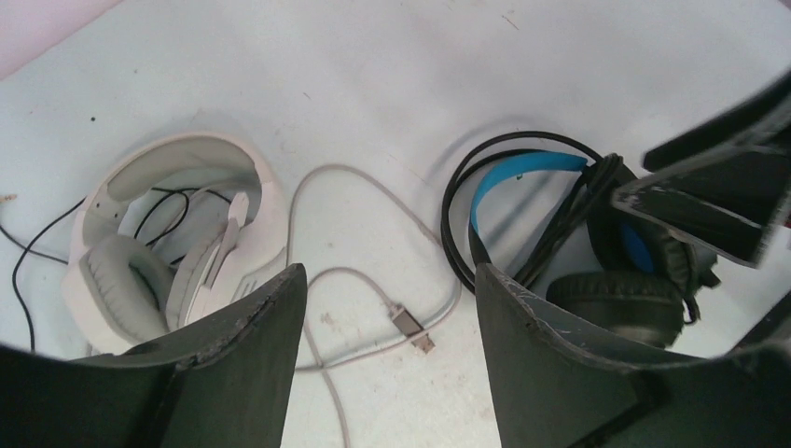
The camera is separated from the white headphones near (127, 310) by 293 mm.
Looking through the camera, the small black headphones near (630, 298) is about 286 mm away.
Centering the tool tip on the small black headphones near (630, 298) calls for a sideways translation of 169 mm to the right.
